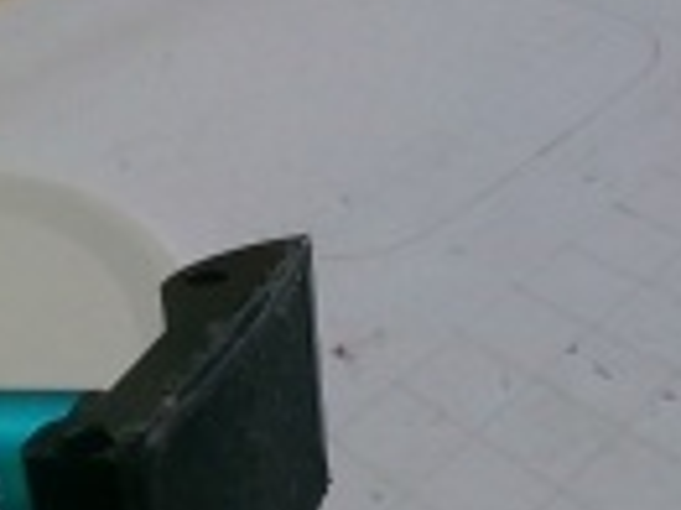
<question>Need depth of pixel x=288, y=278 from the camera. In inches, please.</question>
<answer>4.0</answer>
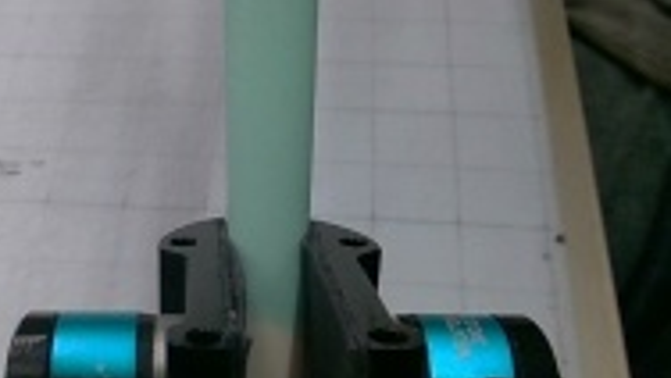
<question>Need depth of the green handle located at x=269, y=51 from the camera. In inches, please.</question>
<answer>3.5</answer>
